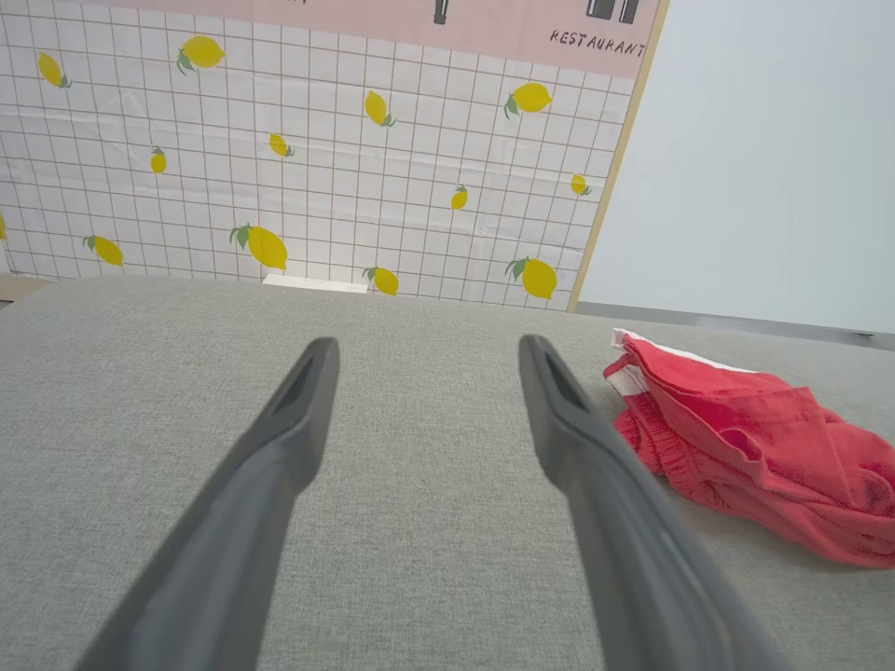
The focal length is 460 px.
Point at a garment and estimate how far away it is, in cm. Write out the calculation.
Location: (732, 431)
Edge pixels: (744, 516), (798, 387)
Apparent size = √((798 - 744)² + (516 - 387)²) = 140 px
Real size ≈ 7.8 cm
Distance = focal length × real size / apparent size = 460 × 7.8 / 140 = 25.6 cm
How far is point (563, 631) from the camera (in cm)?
19.9
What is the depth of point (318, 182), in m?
0.896
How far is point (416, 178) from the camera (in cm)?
89.4
